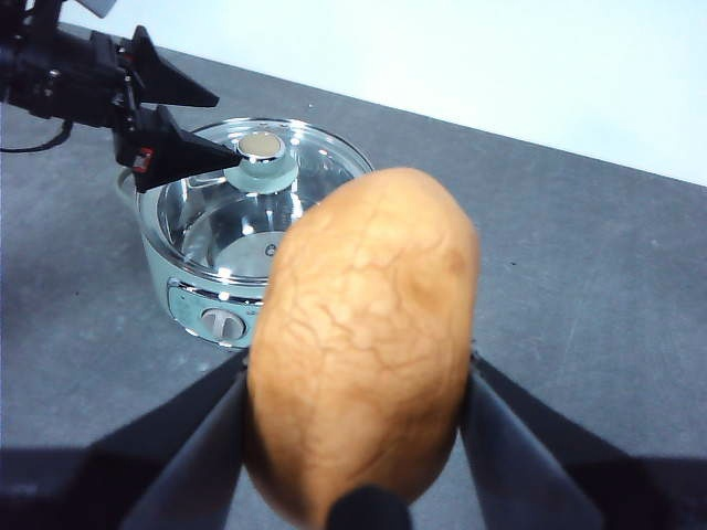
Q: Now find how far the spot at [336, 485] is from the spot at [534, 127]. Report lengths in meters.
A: 0.820 meters.
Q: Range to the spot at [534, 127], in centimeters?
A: 81.6 centimeters.
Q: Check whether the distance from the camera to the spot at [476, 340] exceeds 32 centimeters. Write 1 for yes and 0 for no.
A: 1
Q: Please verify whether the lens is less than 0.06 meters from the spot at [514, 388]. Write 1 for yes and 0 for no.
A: 0
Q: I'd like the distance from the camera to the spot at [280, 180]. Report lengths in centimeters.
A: 46.2 centimeters.
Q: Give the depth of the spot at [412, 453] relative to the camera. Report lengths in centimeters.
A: 9.7 centimeters.
